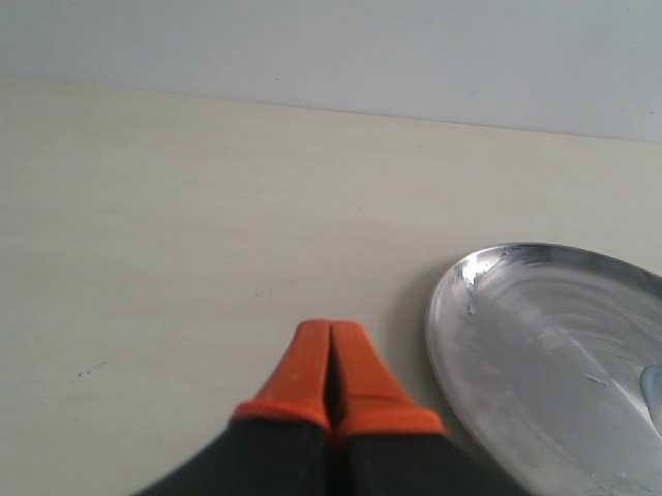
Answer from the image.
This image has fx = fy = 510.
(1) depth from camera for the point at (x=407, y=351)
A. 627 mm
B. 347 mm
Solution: B
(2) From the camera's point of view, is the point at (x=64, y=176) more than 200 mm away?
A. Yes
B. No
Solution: A
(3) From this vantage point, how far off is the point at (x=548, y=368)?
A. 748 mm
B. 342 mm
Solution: B
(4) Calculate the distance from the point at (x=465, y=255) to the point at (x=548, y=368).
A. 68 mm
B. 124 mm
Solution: B
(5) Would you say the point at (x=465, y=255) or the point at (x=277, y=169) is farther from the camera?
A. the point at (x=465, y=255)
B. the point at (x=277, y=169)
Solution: B
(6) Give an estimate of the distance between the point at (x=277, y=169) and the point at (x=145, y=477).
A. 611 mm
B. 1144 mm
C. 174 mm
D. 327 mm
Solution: D
